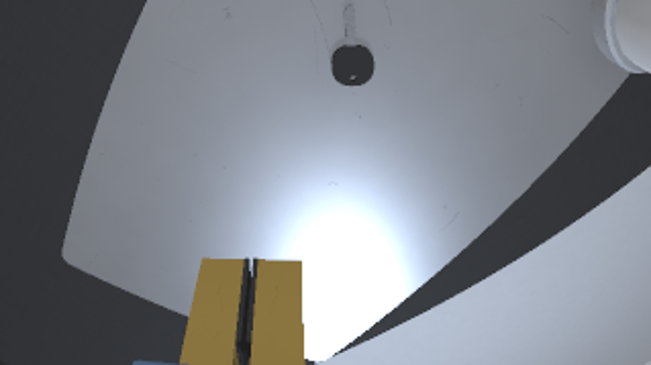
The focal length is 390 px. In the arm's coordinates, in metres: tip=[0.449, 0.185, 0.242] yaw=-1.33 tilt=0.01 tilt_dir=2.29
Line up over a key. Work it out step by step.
Key: pixel (352, 56)
Where the gripper would land: (273, 90)
Offset right in the picture: about 0.049 m
Offset up in the picture: about 0.026 m
Picture right, in the arm's axes = (cos(yaw), sin(yaw)) = (cos(-1.33), sin(-1.33)) = (0.238, -0.971)
Picture up, in the arm's axes = (-sin(yaw), cos(yaw)) = (0.971, 0.238)
Move = offset right * picture right + offset up * picture up = 0.049 * (0.238, -0.971) + 0.026 * (0.971, 0.238) = (0.037, -0.041) m
New position = tip + move = (0.449, 0.185) + (0.037, -0.041) = (0.486, 0.144) m
Length of the move = sqrt(0.037^2 + (-0.041)^2) = 0.055 m
Lined up before the move (within 0.02 m)? 0.055 >= 0.02, so no
